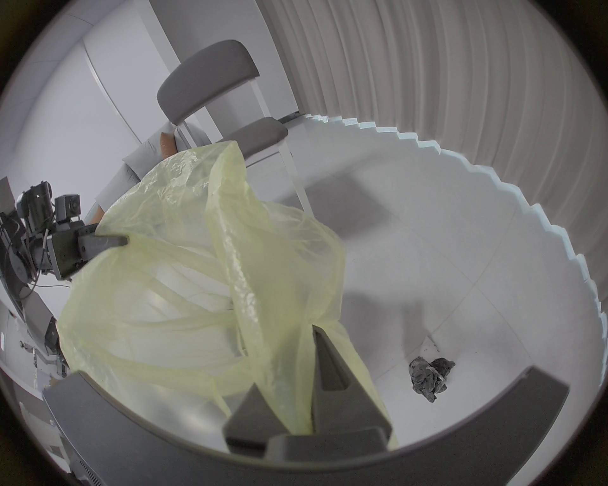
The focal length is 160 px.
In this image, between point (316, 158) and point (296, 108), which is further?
point (296, 108)

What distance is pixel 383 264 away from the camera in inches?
20.92

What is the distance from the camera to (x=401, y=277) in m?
0.486

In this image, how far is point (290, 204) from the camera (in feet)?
2.839

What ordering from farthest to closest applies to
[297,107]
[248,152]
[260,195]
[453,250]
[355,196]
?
[297,107] > [260,195] > [355,196] > [453,250] > [248,152]

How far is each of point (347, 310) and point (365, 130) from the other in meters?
1.426

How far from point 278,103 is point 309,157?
4.777 feet

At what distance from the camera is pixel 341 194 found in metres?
0.794

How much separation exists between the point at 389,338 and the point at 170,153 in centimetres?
185.6

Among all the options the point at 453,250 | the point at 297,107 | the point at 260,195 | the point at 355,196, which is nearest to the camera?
the point at 453,250

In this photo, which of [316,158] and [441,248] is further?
[316,158]

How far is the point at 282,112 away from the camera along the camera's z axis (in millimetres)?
1887

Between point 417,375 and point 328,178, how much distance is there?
942mm

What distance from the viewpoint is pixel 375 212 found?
2.191 ft

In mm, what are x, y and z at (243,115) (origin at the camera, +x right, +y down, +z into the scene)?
(-785, -1647, 1709)

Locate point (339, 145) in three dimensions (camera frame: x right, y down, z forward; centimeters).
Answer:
(27.5, -75.3, 112.9)

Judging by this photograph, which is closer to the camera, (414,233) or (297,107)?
(414,233)

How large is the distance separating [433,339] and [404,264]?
0.259m

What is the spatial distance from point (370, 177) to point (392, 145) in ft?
1.444

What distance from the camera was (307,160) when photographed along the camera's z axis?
1122mm

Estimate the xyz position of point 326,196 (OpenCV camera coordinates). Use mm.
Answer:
(115, -241, 819)

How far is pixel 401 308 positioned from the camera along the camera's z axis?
43.4 cm

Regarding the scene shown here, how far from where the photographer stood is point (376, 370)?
36.0 centimetres
